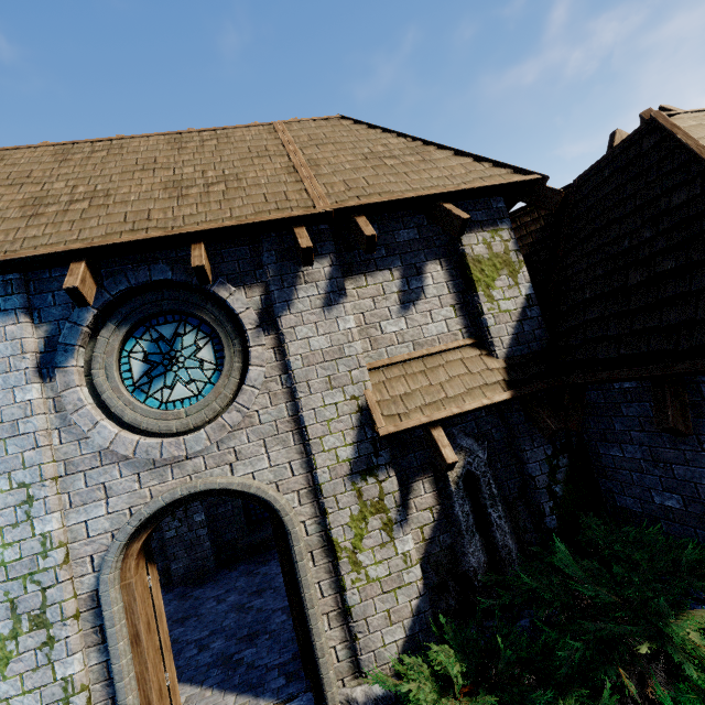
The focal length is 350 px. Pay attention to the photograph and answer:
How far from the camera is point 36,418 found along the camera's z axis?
4.05m

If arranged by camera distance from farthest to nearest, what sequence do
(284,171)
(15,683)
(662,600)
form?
(284,171)
(15,683)
(662,600)

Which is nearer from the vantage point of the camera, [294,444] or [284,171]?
[294,444]

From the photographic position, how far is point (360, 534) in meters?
4.44

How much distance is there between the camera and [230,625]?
6.39 m

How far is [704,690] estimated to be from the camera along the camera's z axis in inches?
116

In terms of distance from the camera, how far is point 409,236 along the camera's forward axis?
5.47m

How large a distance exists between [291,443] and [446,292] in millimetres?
3189

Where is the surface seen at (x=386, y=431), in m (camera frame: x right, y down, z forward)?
(0.41, 0.97, 4.34)

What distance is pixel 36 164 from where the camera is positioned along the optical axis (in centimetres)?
571

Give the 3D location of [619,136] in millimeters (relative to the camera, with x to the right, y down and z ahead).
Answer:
(4343, -3519, 5730)

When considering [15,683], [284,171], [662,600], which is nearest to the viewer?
[662,600]

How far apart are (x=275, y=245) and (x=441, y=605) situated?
5325 mm

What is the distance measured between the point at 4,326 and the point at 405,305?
5033 millimetres

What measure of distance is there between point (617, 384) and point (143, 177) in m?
7.42

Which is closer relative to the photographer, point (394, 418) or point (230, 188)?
point (394, 418)

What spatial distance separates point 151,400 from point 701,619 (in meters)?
6.05

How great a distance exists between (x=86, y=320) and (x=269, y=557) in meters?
7.36

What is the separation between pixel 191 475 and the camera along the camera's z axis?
4.33 metres

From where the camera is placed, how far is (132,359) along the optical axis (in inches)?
183

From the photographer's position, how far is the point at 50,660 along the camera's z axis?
372 cm

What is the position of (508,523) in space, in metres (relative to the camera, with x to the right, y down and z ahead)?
(2.18, 2.39, 4.92)
